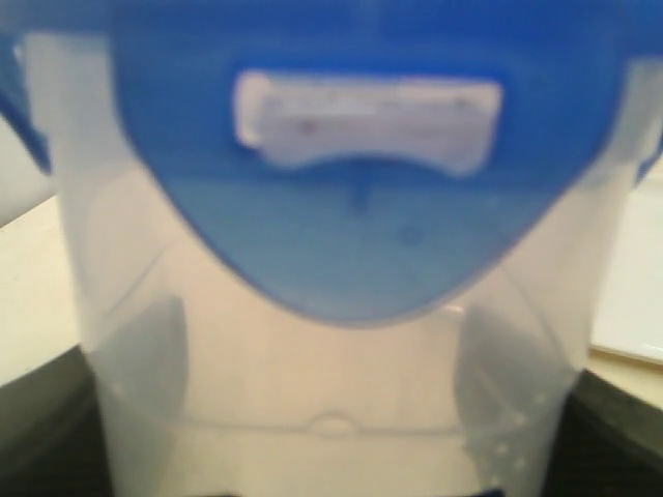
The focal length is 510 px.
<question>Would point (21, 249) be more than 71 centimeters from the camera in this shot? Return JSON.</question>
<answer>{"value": false}</answer>
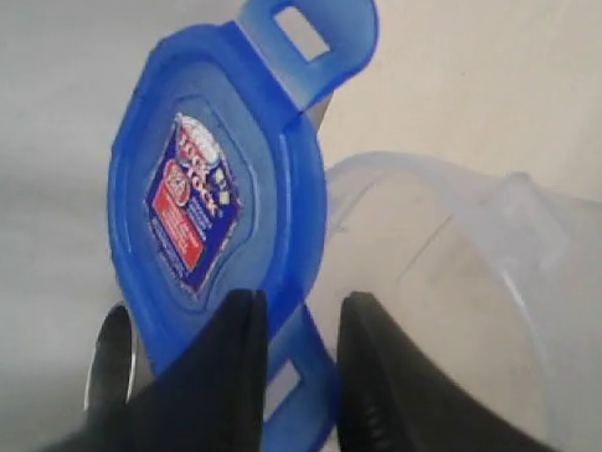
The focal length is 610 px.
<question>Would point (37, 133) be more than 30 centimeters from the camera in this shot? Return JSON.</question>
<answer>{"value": true}</answer>
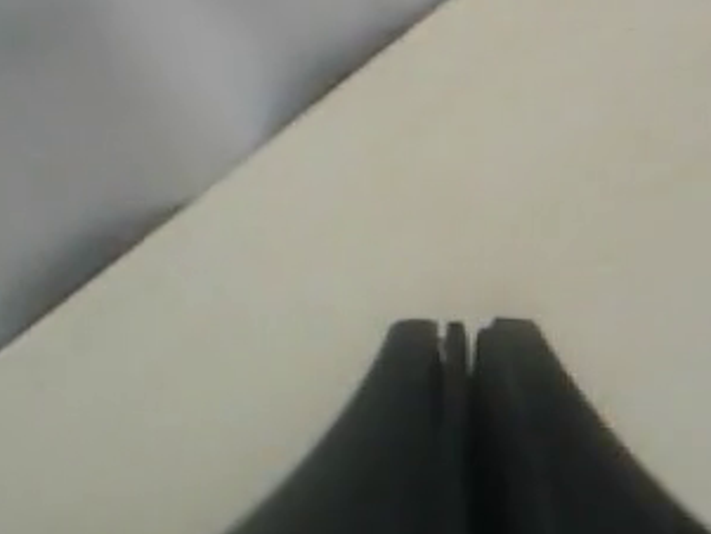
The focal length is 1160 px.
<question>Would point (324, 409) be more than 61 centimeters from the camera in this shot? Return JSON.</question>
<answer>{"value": false}</answer>
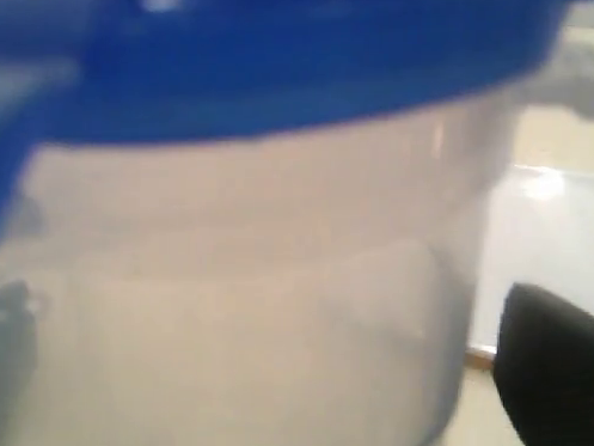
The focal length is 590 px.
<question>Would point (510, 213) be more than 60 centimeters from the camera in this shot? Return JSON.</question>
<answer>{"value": false}</answer>
